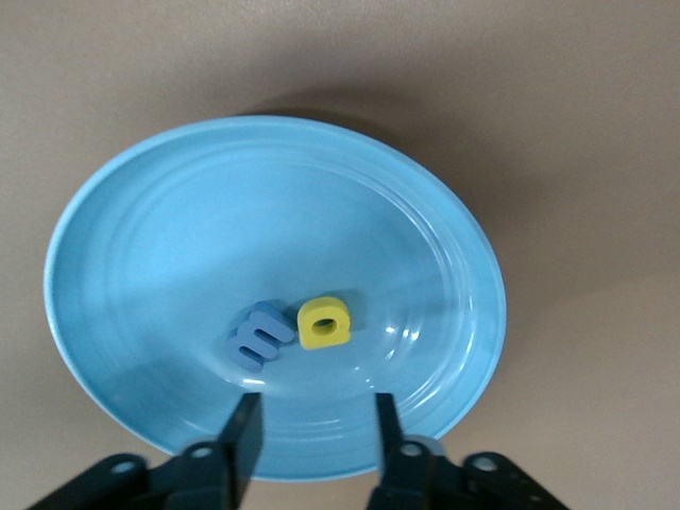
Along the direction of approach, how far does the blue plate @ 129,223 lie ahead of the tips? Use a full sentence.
The axial distance from the jaws to the blue plate @ 129,223 is 1.0 centimetres.

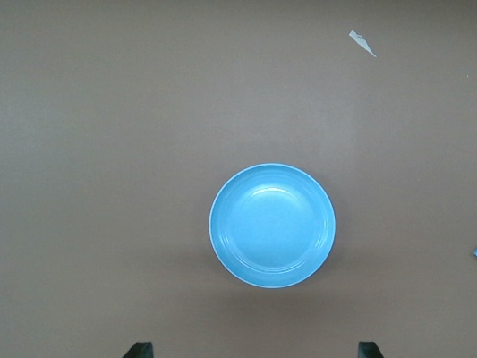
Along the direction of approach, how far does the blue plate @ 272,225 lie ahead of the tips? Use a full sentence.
The axial distance from the jaws to the blue plate @ 272,225 is 39.9 centimetres.

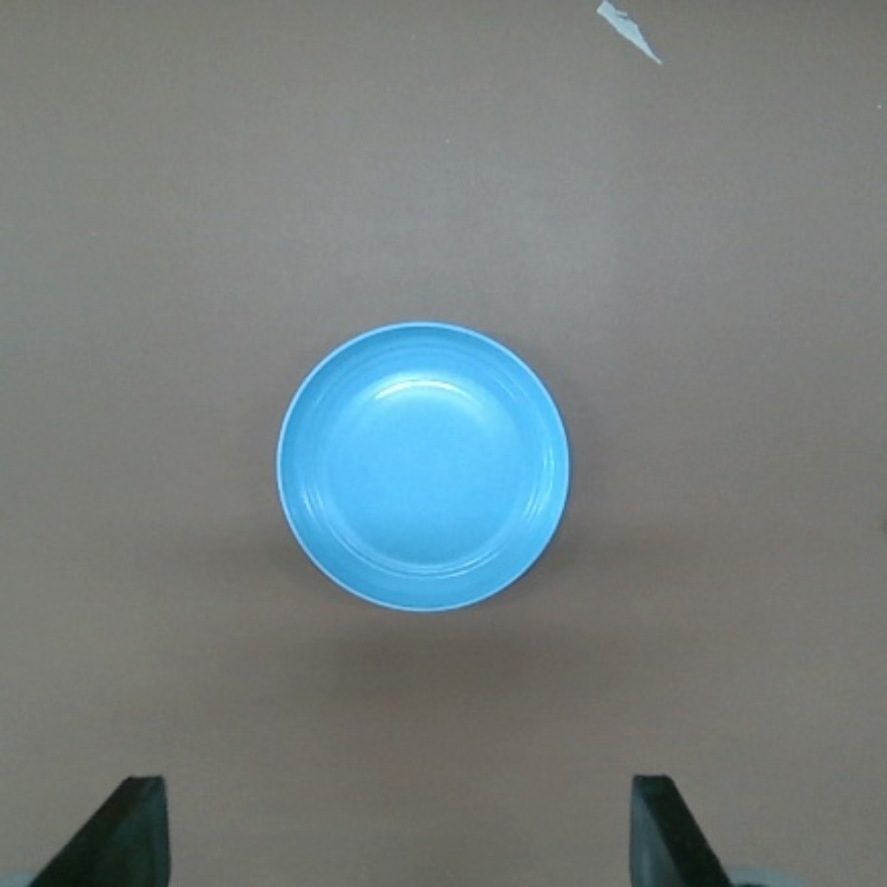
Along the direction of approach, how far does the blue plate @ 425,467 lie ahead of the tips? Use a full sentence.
The axial distance from the jaws to the blue plate @ 425,467 is 39.0 centimetres.

